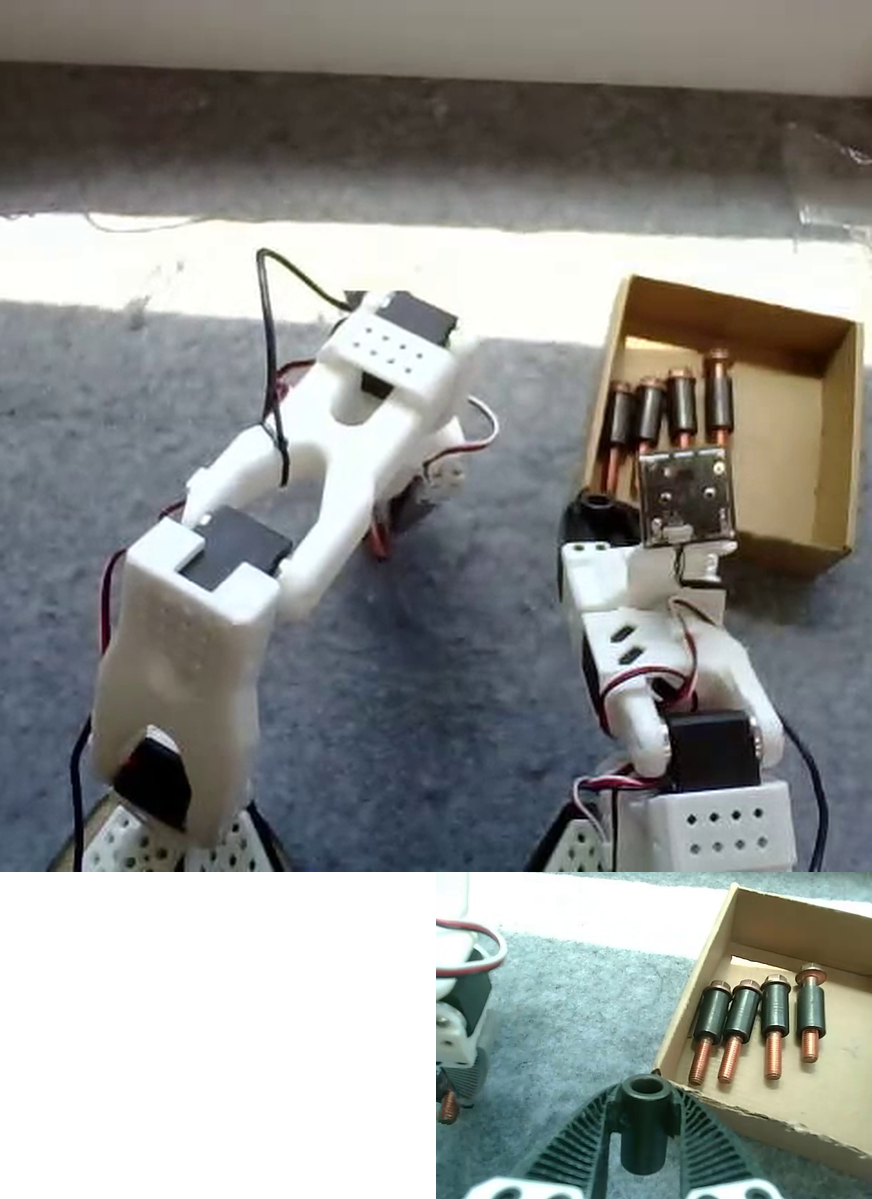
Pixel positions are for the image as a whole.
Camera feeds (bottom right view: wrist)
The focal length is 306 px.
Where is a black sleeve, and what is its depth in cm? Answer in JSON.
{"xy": [643, 1127], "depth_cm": 11.5}
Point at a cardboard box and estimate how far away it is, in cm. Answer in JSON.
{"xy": [838, 948], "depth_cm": 22.5}
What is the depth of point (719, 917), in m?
0.20
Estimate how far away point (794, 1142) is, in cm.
15.3
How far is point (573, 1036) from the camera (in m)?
0.21
